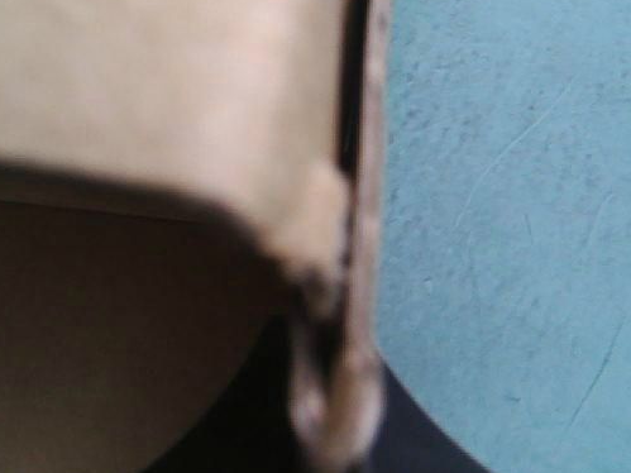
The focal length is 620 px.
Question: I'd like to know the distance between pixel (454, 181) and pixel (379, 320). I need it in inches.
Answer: 2.7in

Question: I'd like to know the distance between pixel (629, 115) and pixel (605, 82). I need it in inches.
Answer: 0.7in

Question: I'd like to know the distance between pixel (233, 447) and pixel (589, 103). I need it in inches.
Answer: 9.9in

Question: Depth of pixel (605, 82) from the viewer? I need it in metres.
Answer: 0.279m

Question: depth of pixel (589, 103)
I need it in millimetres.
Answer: 274mm

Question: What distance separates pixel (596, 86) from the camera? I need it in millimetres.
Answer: 277mm

